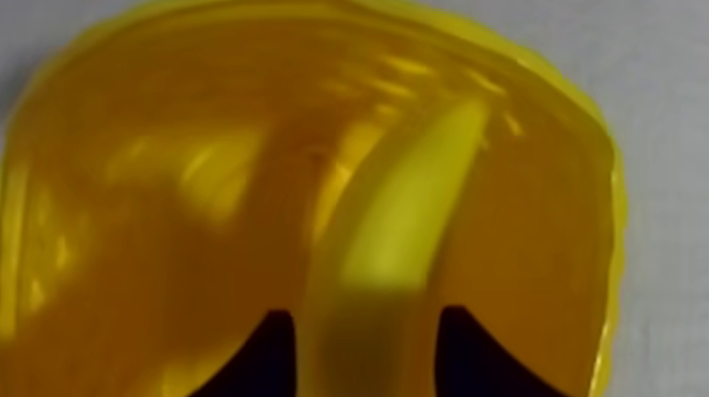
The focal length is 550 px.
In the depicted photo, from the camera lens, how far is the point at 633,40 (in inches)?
11.10

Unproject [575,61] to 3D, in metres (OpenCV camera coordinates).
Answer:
(0.121, -0.076, 0.276)

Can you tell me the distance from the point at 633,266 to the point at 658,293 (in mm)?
24

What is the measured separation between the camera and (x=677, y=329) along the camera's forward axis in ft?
0.863

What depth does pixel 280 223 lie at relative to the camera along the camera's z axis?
230 mm

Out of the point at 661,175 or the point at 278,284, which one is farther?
the point at 661,175

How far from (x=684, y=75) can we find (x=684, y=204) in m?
0.080

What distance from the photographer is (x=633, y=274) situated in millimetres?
265

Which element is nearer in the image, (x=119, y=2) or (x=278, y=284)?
(x=278, y=284)

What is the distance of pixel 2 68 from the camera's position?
0.255 m

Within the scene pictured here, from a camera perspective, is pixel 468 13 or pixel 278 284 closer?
pixel 278 284

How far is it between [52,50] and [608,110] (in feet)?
1.000

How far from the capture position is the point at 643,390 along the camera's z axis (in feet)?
0.845

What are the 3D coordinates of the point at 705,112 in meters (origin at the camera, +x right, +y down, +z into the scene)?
(0.214, -0.055, 0.281)

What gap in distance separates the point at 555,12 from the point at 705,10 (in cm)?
12.0

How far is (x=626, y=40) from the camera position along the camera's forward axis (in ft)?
0.923

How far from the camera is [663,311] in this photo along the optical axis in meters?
0.264
